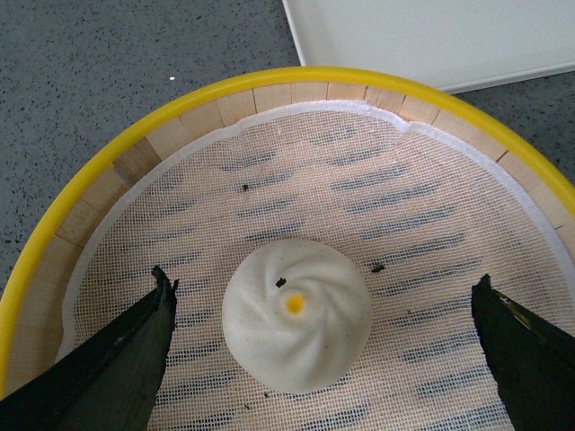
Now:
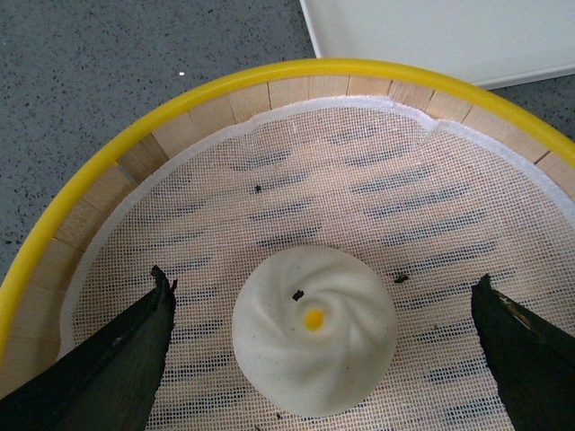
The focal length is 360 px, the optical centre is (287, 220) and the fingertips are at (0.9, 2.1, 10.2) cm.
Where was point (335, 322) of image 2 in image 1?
[314, 306]
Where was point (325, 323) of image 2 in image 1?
[305, 307]
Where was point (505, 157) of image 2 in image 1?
[471, 156]
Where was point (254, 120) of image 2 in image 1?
[241, 124]
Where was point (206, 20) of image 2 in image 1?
[195, 26]
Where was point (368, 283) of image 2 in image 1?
[345, 271]
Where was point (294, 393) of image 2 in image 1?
[278, 371]
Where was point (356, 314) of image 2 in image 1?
[333, 299]
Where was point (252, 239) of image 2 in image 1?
[240, 234]
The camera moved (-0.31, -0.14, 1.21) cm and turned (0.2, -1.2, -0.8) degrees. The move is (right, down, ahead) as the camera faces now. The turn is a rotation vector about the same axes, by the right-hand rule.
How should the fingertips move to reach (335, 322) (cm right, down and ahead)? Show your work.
In image 1: (314, 306)
Lens distortion: small
Without the rotation = (314, 306) rotated by (-0.2, 1.2, 0.8) degrees = (320, 308)
Disparity in x = 320 - 335 = -15 px
Pixels from centre = 320 - 287 = 33 px
Depth = (focal length * move right - pixels from centre * move ahead) / disparity = (360 * (-0.31) - 33 * 1.21) / (-15) = (-111.6 - 39.93) / (-15) = -151.53 / (-15) = 10.1 cm
Right of the camera = (x - centre x) * depth / focal length = (335 - 287) * 10.1 / 360 = 1.3 cm
Down from the camera = (y - centre y) * depth / focal length = (322 - 220) * 10.1 / 360 = 2.9 cm
From the fingertips = (right, down, depth) - fingertips = (1.3, 2.9, 10.1) - (0.9, 2.1, 10.2) = (0.4, 0.8, -0.1) cm
Would closing now pinch that exact spot? yes
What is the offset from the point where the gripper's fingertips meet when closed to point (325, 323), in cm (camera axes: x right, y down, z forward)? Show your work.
In image 1: (305, 307)
Lens distortion: small
Without the rotation = (305, 307) rotated by (-0.2, 1.2, 0.8) degrees = (311, 309)
Disparity in x = 311 - 325 = -14 px
Pixels from centre = 311 - 287 = 24 px
Depth = (focal length * move right - pixels from centre * move ahead) / disparity = (360 * (-0.31) - 24 * 1.21) / (-14) = (-111.6 - 29.04) / (-14) = -140.64 / (-14) = 10.0 cm
Right of the camera = (x - centre x) * depth / focal length = (325 - 287) * 10.0 / 360 = 1.1 cm
Down from the camera = (y - centre y) * depth / focal length = (323 - 220) * 10.0 / 360 = 2.9 cm
From the fingertips = (right, down, depth) - fingertips = (1.1, 2.9, 10.0) - (0.9, 2.1, 10.2) = (0.2, 0.8, -0.2) cm
Would closing now pinch that exact spot? yes
